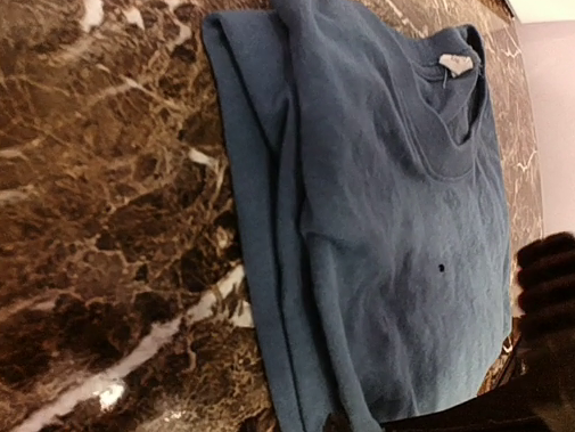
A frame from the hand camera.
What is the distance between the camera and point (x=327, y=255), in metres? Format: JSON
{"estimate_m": 0.122}
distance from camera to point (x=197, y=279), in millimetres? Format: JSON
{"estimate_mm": 116}
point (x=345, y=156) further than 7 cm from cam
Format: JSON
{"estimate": true}
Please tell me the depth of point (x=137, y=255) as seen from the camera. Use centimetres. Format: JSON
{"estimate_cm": 10.2}
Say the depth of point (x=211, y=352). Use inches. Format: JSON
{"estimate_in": 4.6}
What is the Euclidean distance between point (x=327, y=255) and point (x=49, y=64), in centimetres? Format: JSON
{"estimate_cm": 9.9}
